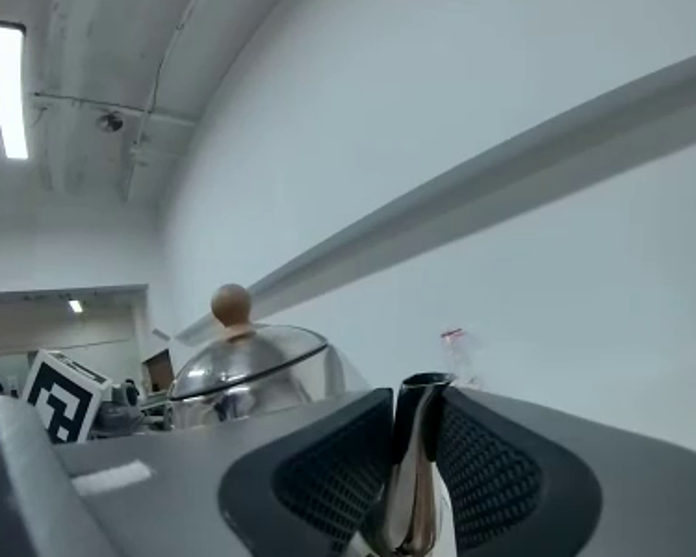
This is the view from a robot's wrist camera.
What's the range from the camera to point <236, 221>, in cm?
That's 149.5 cm.
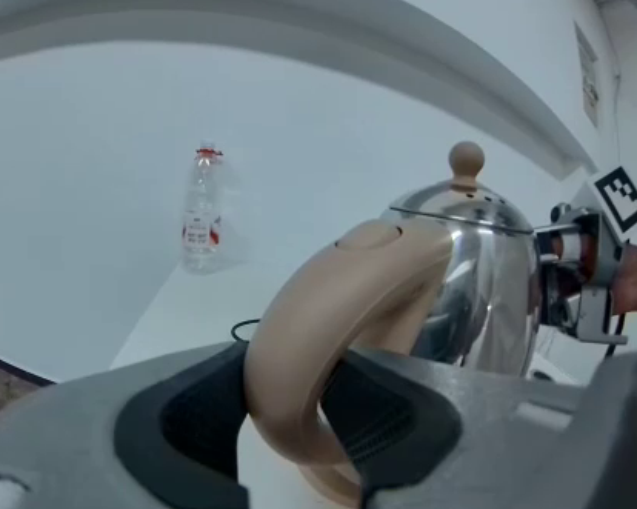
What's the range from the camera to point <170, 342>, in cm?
That's 28.6 cm.
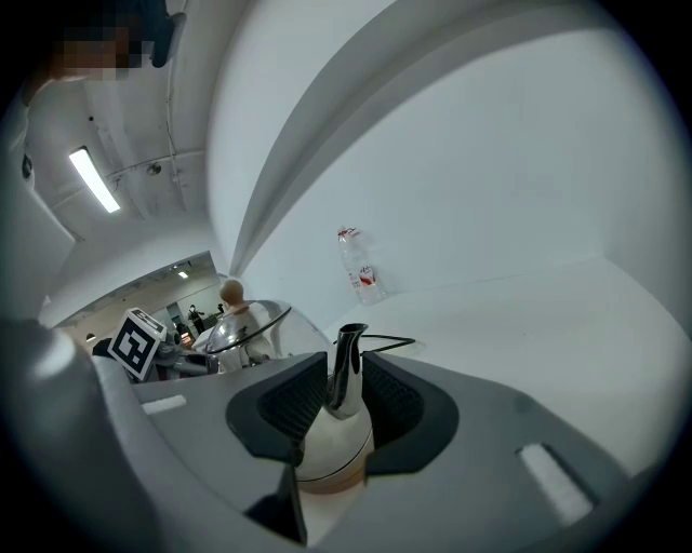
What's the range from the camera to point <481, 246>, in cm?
That's 34.5 cm.
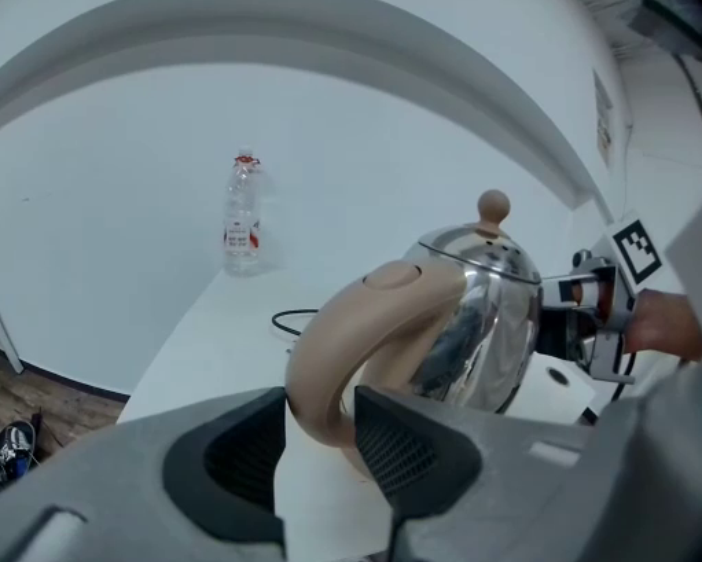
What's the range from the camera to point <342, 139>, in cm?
That's 48.8 cm.
